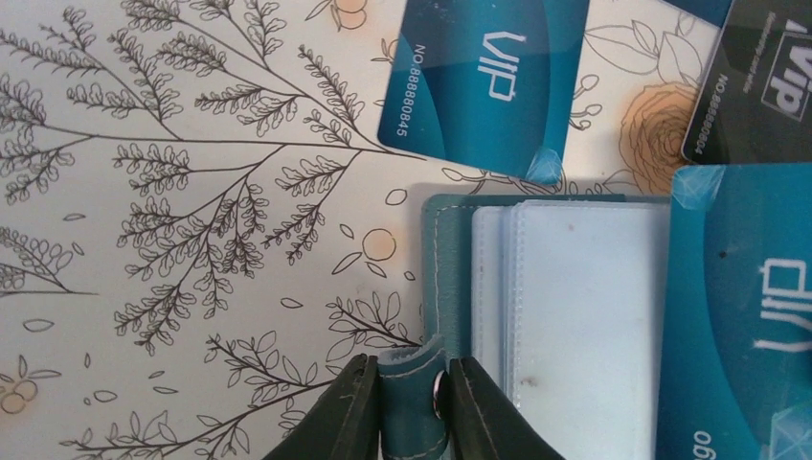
How far ahead of the fingertips, along the gripper's axis, is the blue VIP card at (478, 104)?
A: 23 millimetres B: 35 millimetres C: 51 millimetres D: 16 millimetres
C
To get my fingers lined up with the blue VIP card at (478, 104), which way and how far do I move sideways, in mm?
18 millimetres to the right
Give me the side offset to the sleeved VIP card at (751, 125), measured from the fingertips.
A: 104 millimetres to the right B: 104 millimetres to the left
A
How far forward until the jaws are level with the sleeved VIP card at (751, 125)?
A: 185 millimetres B: 104 millimetres C: 329 millimetres D: 59 millimetres
D
The blue VIP card at (478, 104) relative to the end effector axis, up/down, as seen from the wrist camera?
A: 53 millimetres up B: 53 millimetres down
A
